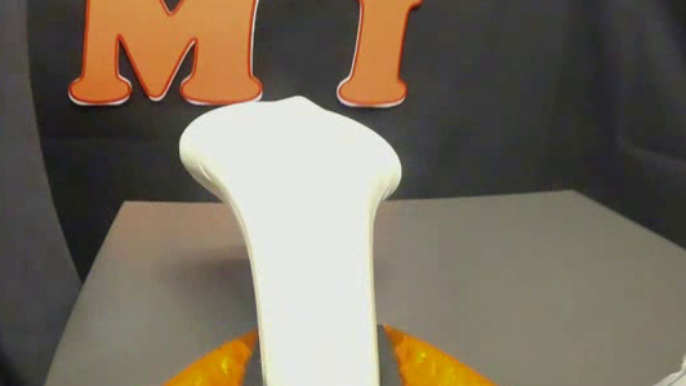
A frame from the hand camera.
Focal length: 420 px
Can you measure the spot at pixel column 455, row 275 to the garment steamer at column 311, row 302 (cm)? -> ~23.0 centimeters
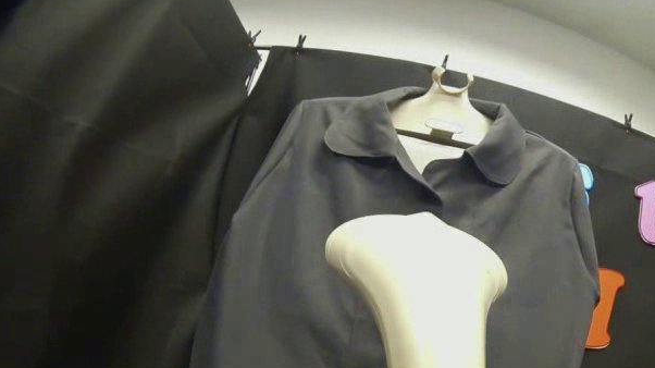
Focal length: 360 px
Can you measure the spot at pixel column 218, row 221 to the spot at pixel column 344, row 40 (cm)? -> ~167.2 centimeters
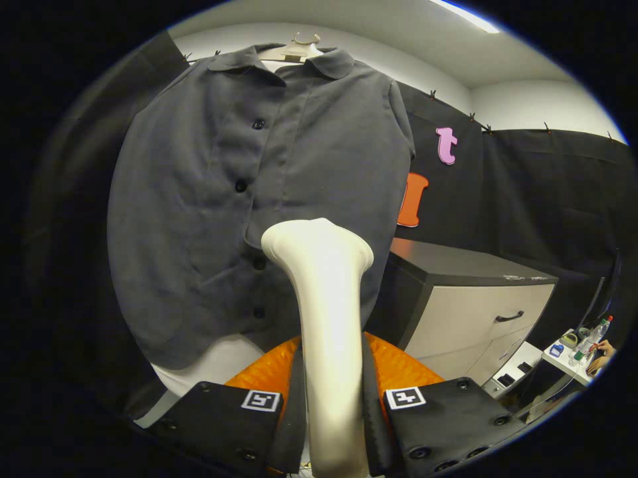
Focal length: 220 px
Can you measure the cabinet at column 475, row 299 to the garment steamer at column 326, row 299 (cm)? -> ~29.0 centimeters
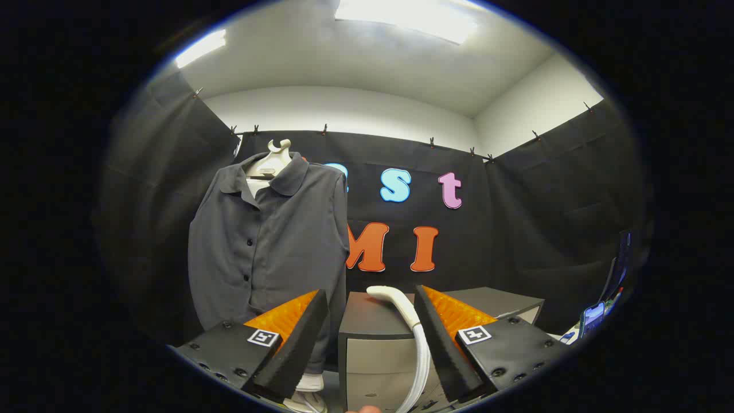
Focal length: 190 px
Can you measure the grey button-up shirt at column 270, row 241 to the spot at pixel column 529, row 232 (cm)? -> ~141.8 centimeters
